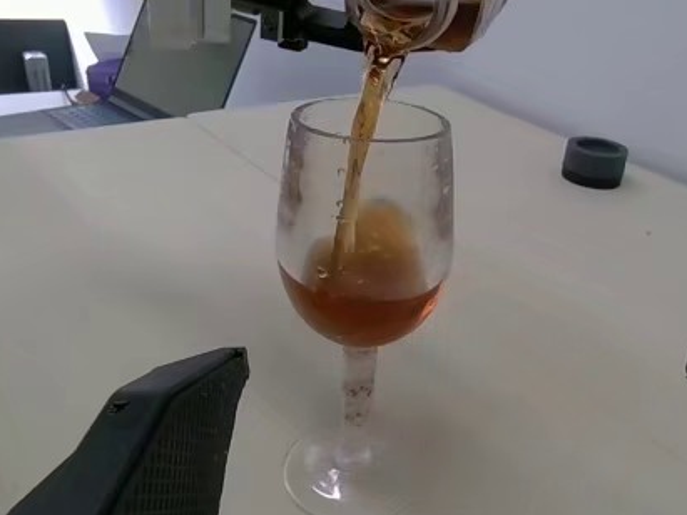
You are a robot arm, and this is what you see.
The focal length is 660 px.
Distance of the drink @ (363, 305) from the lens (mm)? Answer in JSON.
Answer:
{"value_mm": 239}
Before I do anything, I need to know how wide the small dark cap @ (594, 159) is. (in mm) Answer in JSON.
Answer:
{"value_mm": 61}
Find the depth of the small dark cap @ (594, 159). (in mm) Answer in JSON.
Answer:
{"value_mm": 658}
